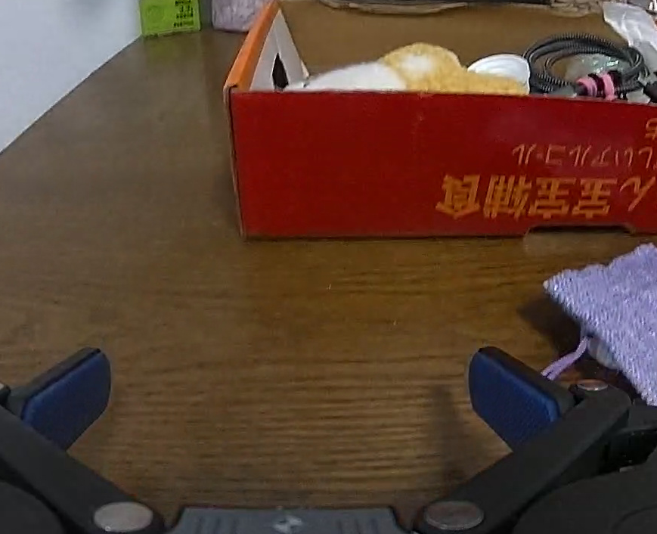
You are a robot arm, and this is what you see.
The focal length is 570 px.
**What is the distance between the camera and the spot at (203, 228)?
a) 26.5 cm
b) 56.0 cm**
a

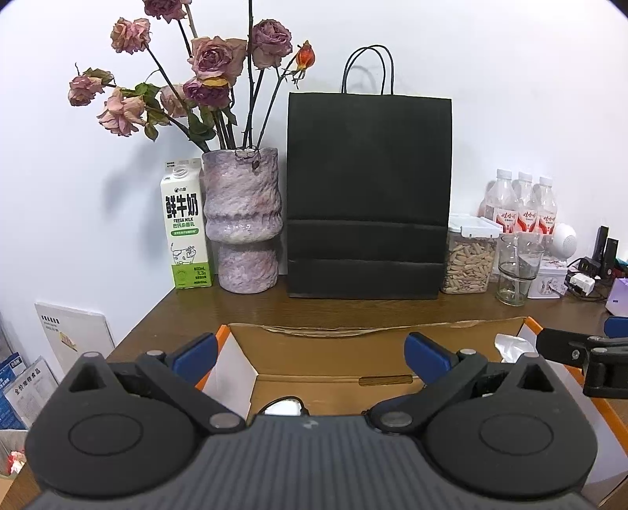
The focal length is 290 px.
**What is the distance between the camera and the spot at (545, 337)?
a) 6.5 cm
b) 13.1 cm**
b

